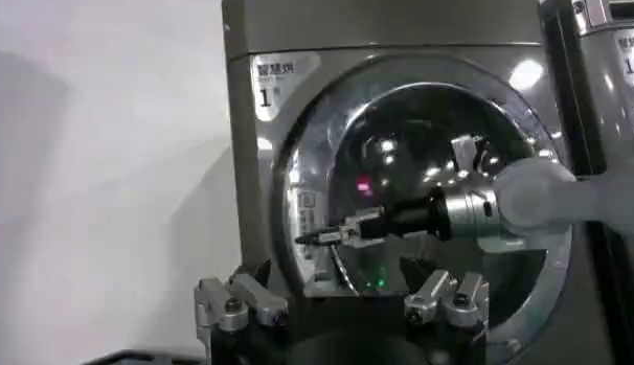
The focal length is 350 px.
For this image, determine the depth of the dryer at (407, 31).
A: 326 mm
B: 668 mm
C: 159 mm
D: 78 mm
B
Compute the depth difference, pixel (18, 203) minus pixel (360, 252).
A: 355 mm
B: 193 mm
C: 105 mm
D: 650 mm
D
What distance is pixel (236, 249) from the camera at?
A: 5892 mm
B: 1311 mm
C: 2779 mm
B
What is the depth value of pixel (542, 42)?
A: 733 mm
B: 1135 mm
A
Estimate depth: pixel (195, 145).
A: 1373 mm
B: 784 mm
A
Out of pixel (247, 124) and pixel (128, 331), which is closer in?
A: pixel (247, 124)
B: pixel (128, 331)
A
